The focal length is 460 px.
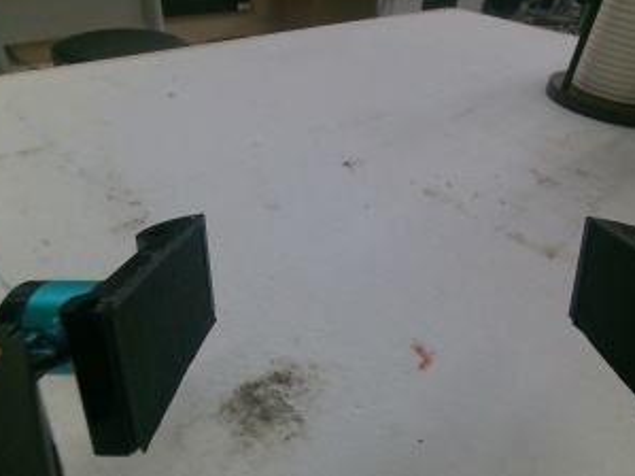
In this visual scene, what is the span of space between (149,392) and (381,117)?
11.34 inches

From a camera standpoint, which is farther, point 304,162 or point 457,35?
point 457,35

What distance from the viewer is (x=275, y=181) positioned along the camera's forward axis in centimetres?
24.7

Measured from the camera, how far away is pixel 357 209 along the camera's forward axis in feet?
0.751

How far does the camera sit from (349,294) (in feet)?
0.591

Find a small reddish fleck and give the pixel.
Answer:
(421,355)

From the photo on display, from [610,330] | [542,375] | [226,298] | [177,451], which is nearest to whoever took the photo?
[610,330]

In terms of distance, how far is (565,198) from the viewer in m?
0.247

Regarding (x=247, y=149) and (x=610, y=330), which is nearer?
(x=610, y=330)

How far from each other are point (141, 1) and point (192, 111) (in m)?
1.681

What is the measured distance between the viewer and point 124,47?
1.099 meters

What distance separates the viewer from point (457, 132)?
1.023 ft

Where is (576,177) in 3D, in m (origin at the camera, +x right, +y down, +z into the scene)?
(0.158, -0.037, 0.268)

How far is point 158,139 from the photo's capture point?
0.281 meters

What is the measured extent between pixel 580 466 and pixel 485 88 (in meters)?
0.341

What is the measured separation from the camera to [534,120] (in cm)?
33.9

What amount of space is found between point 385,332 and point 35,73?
0.353 m

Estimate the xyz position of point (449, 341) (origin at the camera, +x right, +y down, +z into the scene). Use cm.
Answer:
(4.7, 3.7, 16.2)
